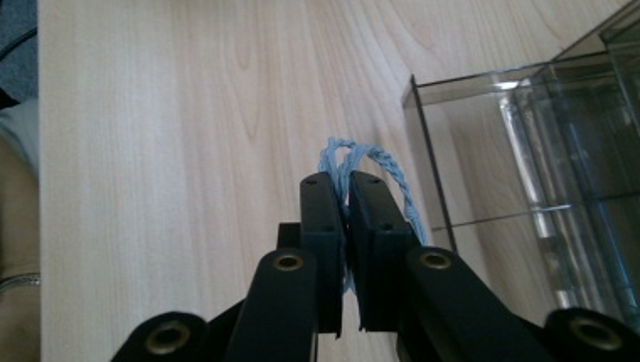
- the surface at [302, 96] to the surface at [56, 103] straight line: 15.0 centimeters.
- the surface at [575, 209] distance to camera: 21.4 centimeters.
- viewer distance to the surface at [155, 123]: 22.0 centimeters.
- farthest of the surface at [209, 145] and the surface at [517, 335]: The surface at [209, 145].
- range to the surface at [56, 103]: 21.5 centimeters.
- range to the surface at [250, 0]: 24.6 centimeters.
